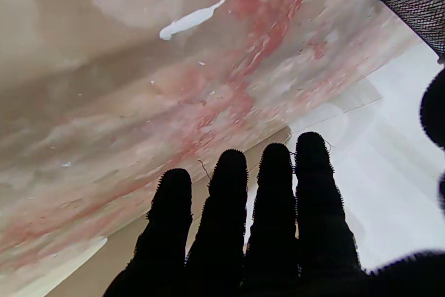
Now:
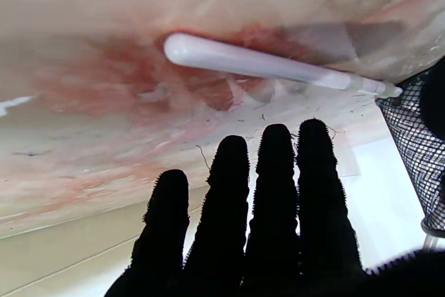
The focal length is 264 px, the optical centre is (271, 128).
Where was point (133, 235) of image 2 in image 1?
hidden
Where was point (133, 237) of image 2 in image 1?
hidden
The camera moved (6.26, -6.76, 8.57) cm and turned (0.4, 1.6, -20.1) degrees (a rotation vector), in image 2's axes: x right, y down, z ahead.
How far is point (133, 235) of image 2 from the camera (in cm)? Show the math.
Same point in image 1: hidden, so can't triangulate
Depth by eye: about 37.0 cm
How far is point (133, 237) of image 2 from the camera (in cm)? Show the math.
Same point in image 1: hidden, so can't triangulate
Depth by eye: about 36.8 cm
